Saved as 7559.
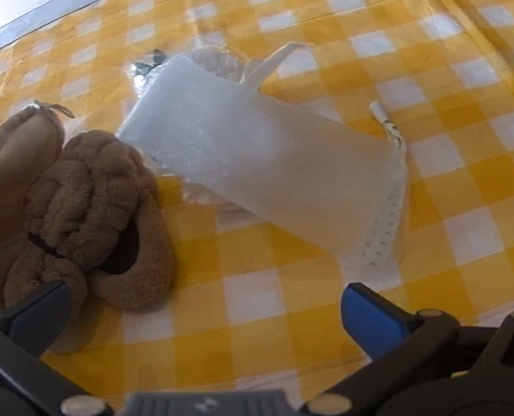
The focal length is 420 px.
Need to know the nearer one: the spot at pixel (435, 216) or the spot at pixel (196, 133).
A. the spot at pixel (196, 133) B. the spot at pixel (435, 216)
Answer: A.
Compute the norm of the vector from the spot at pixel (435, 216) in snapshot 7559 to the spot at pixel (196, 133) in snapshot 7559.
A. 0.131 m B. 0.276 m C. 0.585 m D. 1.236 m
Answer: A.
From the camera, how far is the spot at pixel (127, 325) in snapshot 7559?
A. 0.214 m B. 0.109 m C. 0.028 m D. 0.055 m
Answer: A.
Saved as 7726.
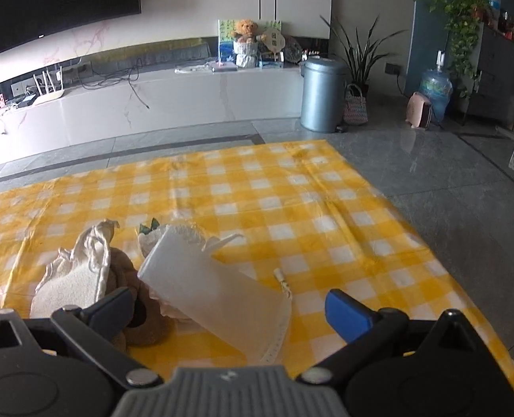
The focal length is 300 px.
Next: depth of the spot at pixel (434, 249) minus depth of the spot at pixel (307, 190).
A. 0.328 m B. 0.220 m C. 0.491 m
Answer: C.
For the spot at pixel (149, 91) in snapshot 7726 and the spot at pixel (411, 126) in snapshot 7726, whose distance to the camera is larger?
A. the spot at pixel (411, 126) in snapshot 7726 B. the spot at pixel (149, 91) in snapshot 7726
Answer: A.
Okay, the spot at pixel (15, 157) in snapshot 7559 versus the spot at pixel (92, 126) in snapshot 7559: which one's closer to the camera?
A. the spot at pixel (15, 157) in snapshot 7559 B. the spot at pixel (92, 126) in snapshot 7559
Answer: A.
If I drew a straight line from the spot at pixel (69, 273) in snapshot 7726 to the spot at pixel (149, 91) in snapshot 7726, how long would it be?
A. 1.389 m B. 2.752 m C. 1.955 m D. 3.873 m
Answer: A.
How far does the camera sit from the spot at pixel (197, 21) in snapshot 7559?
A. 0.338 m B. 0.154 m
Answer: A.
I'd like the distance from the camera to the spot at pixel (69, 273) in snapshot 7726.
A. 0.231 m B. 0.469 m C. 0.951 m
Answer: A.
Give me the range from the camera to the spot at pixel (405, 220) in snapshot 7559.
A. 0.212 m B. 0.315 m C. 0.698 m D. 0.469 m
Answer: A.
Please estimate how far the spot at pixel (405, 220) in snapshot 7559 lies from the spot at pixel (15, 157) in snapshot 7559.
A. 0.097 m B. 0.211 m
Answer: B.
